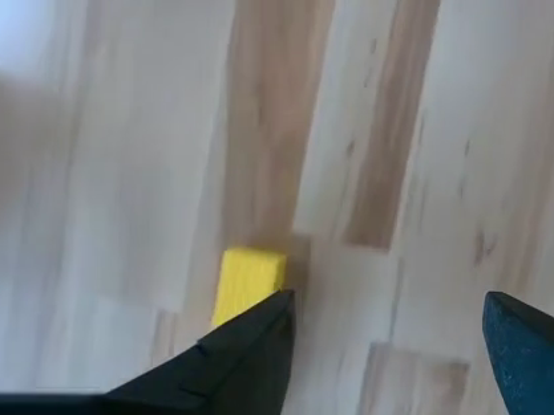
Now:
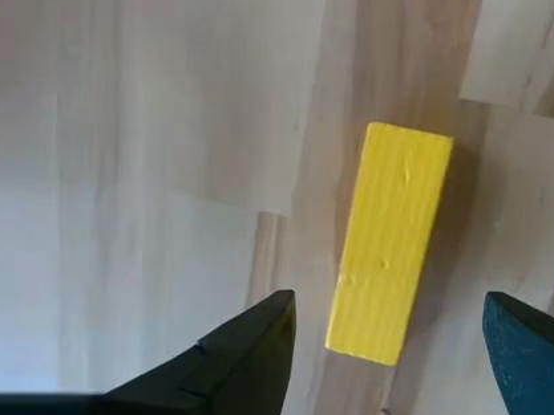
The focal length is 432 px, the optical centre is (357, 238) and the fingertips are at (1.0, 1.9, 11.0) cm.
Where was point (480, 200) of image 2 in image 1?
[309, 302]
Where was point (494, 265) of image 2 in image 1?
[322, 351]
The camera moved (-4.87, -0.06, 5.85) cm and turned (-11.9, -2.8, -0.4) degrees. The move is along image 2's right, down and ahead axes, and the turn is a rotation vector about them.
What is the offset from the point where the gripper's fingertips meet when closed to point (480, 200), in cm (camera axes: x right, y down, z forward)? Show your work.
In image 1: (309, 302)
Lens distortion: small
With the camera's turn undone = (309, 302) rotated by (11.9, 2.8, 0.4) degrees = (331, 211)
Parallax in x = 331 - 480 = -149 px
Pixels from centre = 331 - 357 = -26 px
Depth = (focal length × move right - pixels from centre × move ahead) / parallax = (432 × (-4.87) - (-26) × 5.85) / (-149) = (-2103.84 - (-152.1)) / (-149) = -1951.74 / (-149) = 13.1 cm
Right of the camera = (x - centre x) × depth / focal length = (480 - 357) × 13.1 / 432 = 3.7 cm
Down from the camera = (y - centre y) × depth / focal length = (200 - 238) × 13.1 / 432 = -1.2 cm
Offset = (right, down, depth) - fingertips = (3.7, -1.2, 13.1) - (1.0, 1.9, 11.0) = (2.7, -3.1, 2.1) cm
Would the fingertips close on that exact spot? no
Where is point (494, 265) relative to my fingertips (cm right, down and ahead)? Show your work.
In image 1: (322, 351)
Lens distortion: small
With the camera's turn undone = (322, 351) rotated by (11.9, 2.8, 0.4) degrees = (344, 258)
Parallax in x = 344 - 494 = -150 px
Pixels from centre = 344 - 357 = -13 px
Depth = (focal length × move right - pixels from centre × move ahead) / parallax = (432 × (-4.87) - (-13) × 5.85) / (-150) = (-2103.84 - (-76.05)) / (-150) = -2027.79 / (-150) = 13.5 cm
Right of the camera = (x - centre x) × depth / focal length = (494 - 357) × 13.5 / 432 = 4.3 cm
Down from the camera = (y - centre y) × depth / focal length = (265 - 238) × 13.5 / 432 = 0.8 cm
Offset = (right, down, depth) - fingertips = (4.3, 0.8, 13.5) - (1.0, 1.9, 11.0) = (3.3, -1.1, 2.5) cm
Would the fingertips close on that exact spot? no
